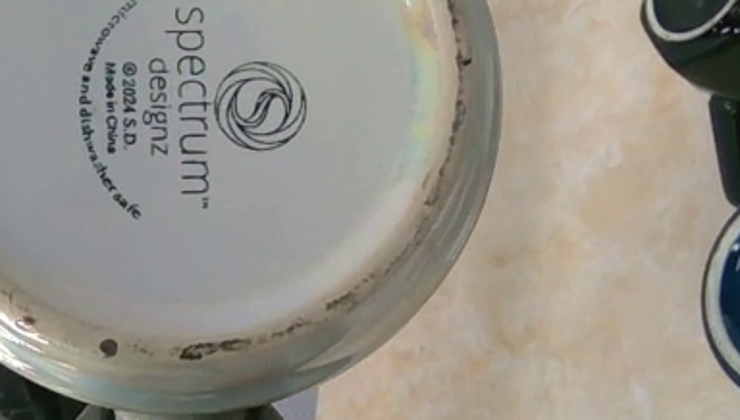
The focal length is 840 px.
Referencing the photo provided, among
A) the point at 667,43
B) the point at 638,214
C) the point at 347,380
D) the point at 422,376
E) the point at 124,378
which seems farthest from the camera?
the point at 347,380

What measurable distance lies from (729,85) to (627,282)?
175mm

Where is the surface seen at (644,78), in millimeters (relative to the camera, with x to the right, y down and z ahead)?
(147, -71, 507)

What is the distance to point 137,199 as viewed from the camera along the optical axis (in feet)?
0.313

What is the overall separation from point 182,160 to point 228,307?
1.8 centimetres

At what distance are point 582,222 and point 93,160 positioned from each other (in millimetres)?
455

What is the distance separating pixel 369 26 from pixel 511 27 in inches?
21.27

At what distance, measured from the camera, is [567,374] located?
505 mm

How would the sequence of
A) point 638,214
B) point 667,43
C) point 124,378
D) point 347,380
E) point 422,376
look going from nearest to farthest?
1. point 124,378
2. point 667,43
3. point 638,214
4. point 422,376
5. point 347,380

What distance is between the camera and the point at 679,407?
1.427ft

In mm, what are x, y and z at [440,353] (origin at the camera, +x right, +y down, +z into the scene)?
(48, 104, 615)

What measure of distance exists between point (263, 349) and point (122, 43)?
0.133ft

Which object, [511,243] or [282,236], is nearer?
[282,236]

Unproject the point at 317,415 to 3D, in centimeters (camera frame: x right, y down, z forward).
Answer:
(-4.9, 18.9, 75.7)

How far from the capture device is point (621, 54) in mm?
527

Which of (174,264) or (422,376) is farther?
(422,376)

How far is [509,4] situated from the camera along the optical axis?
0.634 metres

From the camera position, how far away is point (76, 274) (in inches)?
3.59

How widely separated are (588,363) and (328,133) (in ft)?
1.386

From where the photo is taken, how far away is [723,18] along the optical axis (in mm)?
310

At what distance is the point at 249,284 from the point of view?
9.5 cm

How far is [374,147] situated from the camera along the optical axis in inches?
4.03

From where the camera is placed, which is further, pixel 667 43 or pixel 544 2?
pixel 544 2
